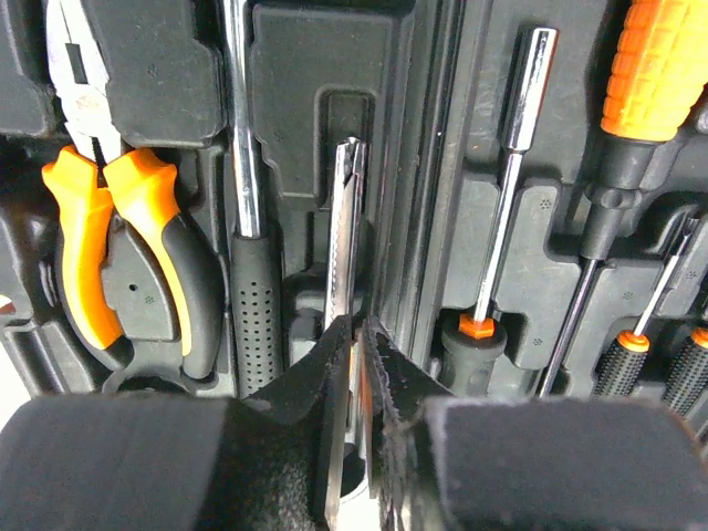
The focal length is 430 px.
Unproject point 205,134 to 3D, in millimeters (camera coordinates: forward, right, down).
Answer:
(128, -45, -40)

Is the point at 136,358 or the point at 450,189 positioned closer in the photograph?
the point at 450,189

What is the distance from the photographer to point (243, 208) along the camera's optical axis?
14.6 centimetres

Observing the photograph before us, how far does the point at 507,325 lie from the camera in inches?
6.66

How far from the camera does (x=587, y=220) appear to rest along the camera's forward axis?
0.146 meters

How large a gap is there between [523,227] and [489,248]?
13 mm

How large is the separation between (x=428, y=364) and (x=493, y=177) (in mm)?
75

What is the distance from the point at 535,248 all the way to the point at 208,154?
0.114 m

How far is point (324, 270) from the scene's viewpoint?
16.9 centimetres

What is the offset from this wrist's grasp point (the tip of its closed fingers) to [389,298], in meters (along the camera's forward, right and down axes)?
(0.001, 0.012, -0.009)

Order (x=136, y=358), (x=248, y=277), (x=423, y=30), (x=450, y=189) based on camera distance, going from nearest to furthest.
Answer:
(x=423, y=30) < (x=450, y=189) < (x=248, y=277) < (x=136, y=358)

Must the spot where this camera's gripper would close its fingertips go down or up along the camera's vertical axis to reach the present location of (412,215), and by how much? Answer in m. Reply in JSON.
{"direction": "up", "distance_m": 0.036}

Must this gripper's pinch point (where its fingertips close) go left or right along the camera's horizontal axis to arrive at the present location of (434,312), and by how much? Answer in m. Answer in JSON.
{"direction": "right", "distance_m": 0.028}

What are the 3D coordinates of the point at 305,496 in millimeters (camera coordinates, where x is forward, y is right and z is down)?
(59, -7, 31)

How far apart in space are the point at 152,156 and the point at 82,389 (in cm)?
10.5

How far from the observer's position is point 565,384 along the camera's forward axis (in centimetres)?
17.9

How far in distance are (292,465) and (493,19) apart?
12.4 centimetres

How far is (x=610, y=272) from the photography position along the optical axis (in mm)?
151

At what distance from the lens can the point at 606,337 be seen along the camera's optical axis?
17.3 centimetres

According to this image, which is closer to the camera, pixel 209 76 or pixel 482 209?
pixel 209 76

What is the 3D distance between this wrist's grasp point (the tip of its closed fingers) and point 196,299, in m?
0.058

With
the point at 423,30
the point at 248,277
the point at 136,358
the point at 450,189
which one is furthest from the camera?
the point at 136,358

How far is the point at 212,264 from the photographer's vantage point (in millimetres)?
160

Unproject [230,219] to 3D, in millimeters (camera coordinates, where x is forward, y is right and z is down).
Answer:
(158, -47, -19)

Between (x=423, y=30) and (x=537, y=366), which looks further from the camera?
(x=537, y=366)

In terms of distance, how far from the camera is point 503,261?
15.0cm

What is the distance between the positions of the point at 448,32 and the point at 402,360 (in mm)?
83
